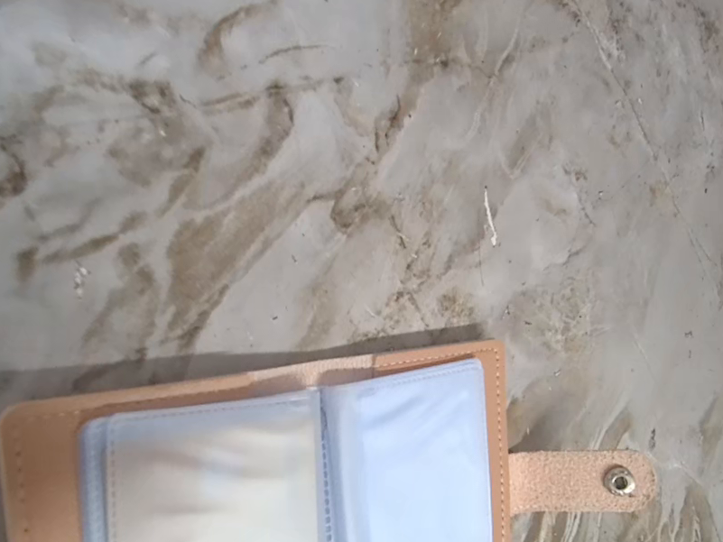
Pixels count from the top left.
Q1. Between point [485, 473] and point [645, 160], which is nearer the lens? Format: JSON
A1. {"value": "point [485, 473]"}

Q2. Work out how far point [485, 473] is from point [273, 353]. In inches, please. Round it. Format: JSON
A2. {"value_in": 3}

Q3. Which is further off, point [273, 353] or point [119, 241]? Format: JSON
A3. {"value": "point [273, 353]"}

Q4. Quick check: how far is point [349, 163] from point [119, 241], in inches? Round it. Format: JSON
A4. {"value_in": 3}

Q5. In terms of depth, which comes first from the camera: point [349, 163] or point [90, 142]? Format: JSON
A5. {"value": "point [90, 142]"}

